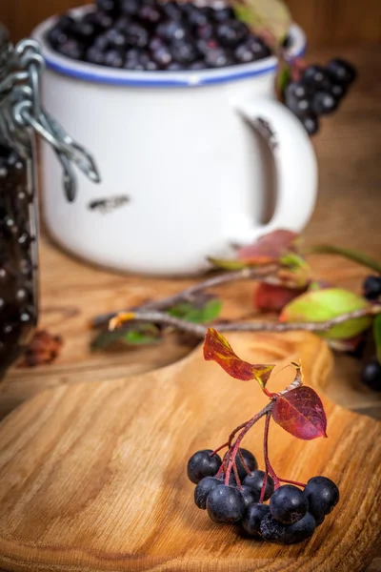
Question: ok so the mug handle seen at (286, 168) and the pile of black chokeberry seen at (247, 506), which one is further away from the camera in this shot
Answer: The mug handle.

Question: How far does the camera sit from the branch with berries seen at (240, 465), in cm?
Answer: 37.8 cm.

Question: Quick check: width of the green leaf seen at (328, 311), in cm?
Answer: 1.7 cm.

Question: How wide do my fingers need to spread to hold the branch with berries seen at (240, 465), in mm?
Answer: 39 mm.

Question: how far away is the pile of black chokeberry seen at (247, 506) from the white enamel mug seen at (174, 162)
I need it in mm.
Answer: 162 mm.

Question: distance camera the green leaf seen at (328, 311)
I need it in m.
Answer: 0.457 m.

